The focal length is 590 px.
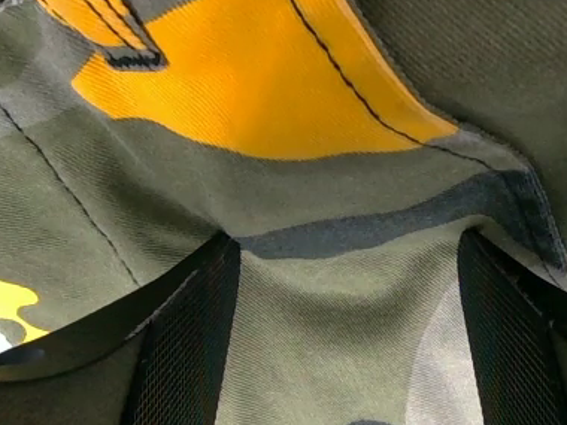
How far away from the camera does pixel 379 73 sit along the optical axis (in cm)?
9.1

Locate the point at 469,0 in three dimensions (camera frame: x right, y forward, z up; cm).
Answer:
(2.7, 7.9, 3.0)

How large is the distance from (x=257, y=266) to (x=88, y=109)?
51 millimetres

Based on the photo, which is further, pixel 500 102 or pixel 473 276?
pixel 473 276

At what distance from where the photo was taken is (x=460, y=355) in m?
0.154

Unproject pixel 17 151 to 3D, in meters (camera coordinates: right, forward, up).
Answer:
(-0.051, 0.121, 0.012)

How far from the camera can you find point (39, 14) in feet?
0.311

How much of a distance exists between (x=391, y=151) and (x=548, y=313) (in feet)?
0.125

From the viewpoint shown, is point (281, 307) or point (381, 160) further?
point (281, 307)

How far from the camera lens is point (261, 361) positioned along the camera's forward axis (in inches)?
6.58

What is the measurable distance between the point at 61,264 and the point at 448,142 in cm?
9.7

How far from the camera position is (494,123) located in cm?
9.6

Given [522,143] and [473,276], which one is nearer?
[522,143]

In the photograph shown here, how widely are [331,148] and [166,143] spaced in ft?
0.104

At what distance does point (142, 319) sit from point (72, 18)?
0.047 meters

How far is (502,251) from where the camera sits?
11.8 cm

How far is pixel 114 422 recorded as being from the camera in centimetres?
7.6

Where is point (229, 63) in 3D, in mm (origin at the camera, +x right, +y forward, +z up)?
(-9, 94, 24)

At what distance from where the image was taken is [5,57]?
0.103m

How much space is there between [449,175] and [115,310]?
2.49 inches

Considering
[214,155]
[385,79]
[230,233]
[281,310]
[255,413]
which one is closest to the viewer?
[385,79]

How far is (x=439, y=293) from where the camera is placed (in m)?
0.138

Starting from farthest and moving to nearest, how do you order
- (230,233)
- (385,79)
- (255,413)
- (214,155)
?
(255,413), (230,233), (214,155), (385,79)
